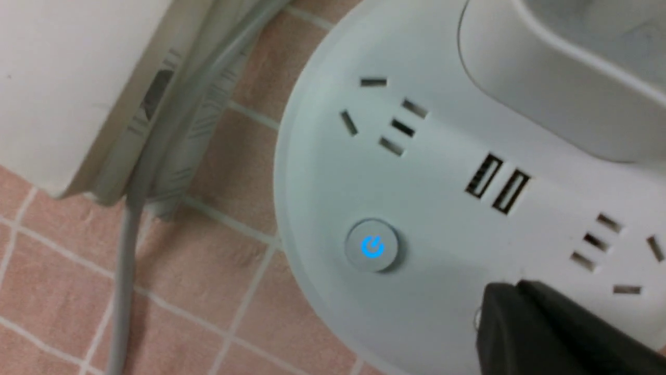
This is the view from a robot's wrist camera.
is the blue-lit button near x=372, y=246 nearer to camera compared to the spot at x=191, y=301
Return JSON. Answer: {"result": true}
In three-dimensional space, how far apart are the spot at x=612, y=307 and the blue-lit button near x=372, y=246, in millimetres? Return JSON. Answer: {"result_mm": 70}
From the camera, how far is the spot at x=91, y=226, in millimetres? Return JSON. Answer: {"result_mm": 183}
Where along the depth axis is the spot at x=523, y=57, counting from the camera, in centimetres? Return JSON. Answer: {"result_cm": 9.4}
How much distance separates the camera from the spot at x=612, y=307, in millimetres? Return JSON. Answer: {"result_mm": 134}
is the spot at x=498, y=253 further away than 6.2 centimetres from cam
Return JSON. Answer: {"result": true}
